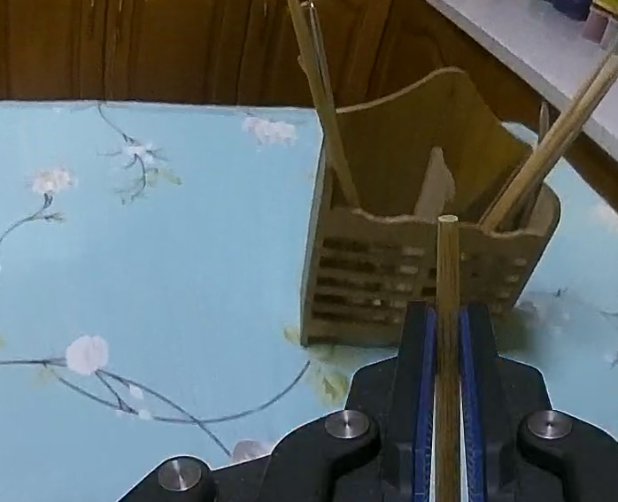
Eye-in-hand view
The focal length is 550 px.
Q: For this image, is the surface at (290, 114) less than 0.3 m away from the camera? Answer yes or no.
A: no
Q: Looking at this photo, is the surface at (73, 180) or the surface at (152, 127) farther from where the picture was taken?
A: surface at (152, 127)
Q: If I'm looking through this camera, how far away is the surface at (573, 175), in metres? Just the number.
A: 0.629
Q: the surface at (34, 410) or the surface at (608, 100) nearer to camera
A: surface at (34, 410)
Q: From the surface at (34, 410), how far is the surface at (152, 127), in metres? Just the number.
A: 0.333
